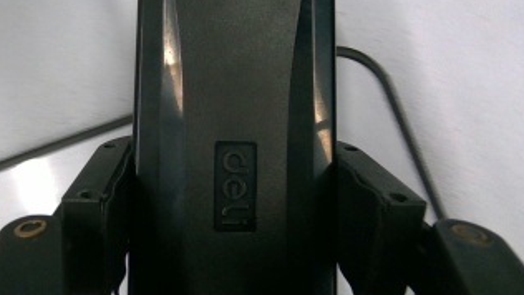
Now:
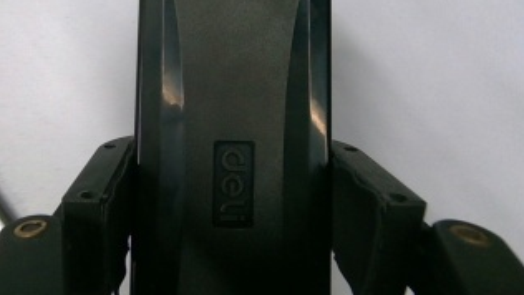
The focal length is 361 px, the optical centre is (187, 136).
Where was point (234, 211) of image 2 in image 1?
moved
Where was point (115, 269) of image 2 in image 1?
on the gripper
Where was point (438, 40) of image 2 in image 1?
out of view
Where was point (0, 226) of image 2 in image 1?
out of view
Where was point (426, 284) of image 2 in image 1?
on the gripper
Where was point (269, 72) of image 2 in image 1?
moved
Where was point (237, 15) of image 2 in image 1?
moved
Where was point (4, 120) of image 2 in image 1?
[477, 172]
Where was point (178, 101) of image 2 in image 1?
moved
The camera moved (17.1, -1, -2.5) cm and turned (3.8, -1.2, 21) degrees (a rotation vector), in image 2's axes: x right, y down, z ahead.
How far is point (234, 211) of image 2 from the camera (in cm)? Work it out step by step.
In image 1: it moved, so can't triangulate
Depth by eye ≈ 7.6 cm
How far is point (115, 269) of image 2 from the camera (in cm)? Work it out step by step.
In image 1: it moves with the camera, so can't triangulate
Depth by eye ≈ 6.9 cm
